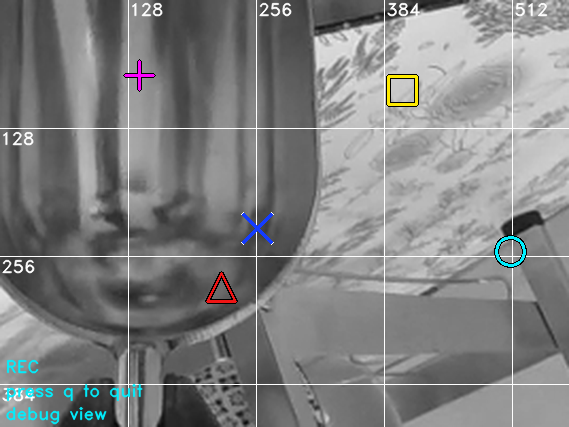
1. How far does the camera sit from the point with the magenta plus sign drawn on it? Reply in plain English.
Approximately 5.1 inches.
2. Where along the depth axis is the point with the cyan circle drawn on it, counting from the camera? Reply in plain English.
21.1 inches or so.
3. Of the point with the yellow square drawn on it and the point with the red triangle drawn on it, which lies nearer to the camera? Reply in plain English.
The closer one is the point with the red triangle drawn on it.
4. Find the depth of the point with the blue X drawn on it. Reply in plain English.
5.4 inches from the camera.
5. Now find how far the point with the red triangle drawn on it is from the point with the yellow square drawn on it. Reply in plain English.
approx 8.5 inches
